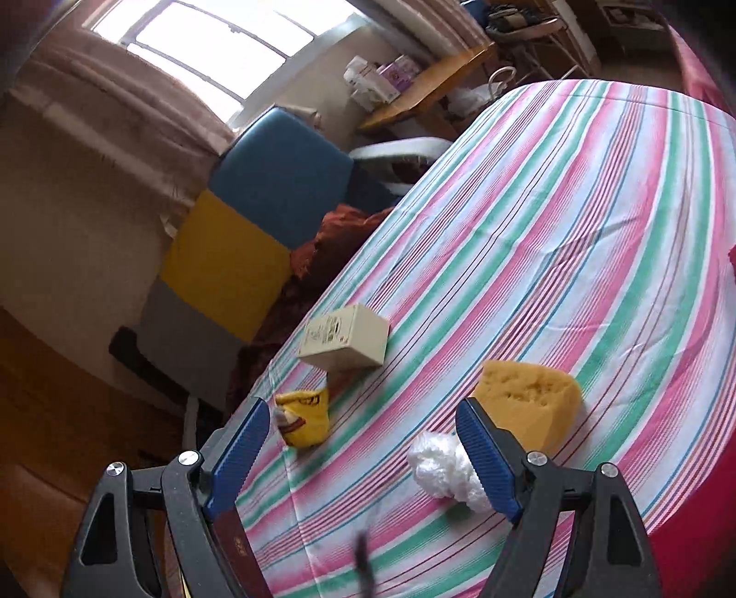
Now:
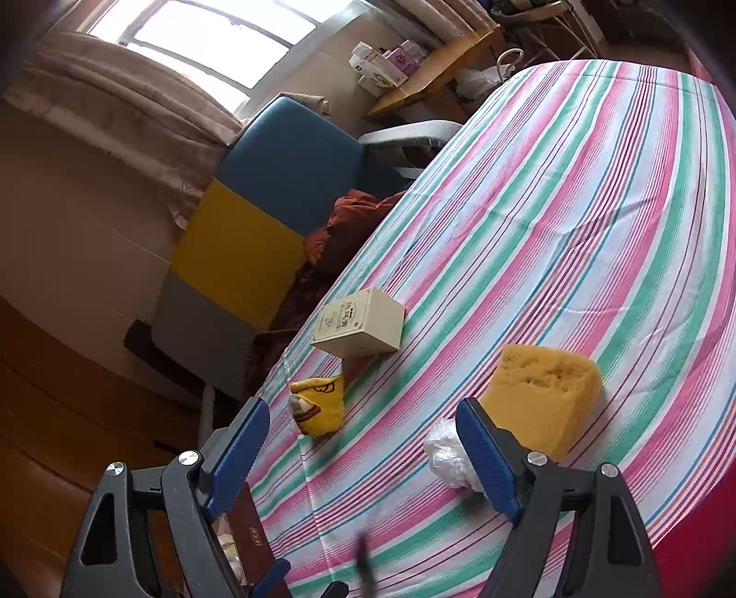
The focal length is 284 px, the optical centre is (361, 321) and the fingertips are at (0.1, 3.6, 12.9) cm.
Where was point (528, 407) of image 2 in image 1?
[509, 419]
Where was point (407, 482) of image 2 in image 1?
[391, 494]
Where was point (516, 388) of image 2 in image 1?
[497, 402]
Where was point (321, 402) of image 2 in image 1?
[306, 414]
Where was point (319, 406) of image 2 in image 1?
[303, 418]
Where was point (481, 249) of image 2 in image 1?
[466, 267]
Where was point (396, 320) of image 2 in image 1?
[381, 335]
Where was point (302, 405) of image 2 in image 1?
[287, 416]
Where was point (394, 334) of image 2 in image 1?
[379, 349]
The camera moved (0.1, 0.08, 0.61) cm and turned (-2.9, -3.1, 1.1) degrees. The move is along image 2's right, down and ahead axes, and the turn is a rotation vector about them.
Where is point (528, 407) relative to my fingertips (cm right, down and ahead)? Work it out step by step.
Same point in image 1: (509, 419)
Lens distortion: too large to triangulate
Estimated depth ≈ 13.4 cm
Right of the camera ≈ 9.4 cm
Down from the camera ≈ 4.8 cm
From the fingertips = (right, down, depth) − fingertips = (9.4, 4.8, 13.4) − (0.1, 3.6, 12.9) = (9.3, 1.2, 0.5) cm
Between the fingers? no
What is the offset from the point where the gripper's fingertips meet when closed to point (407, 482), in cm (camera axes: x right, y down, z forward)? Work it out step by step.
Same point in image 1: (391, 494)
Lens distortion: too large to triangulate
Estimated depth ≈ 20.6 cm
Right of the camera ≈ 3.8 cm
Down from the camera ≈ 13.4 cm
From the fingertips = (right, down, depth) − fingertips = (3.8, 13.4, 20.6) − (0.1, 3.6, 12.9) = (3.7, 9.8, 7.7) cm
Between the fingers? no
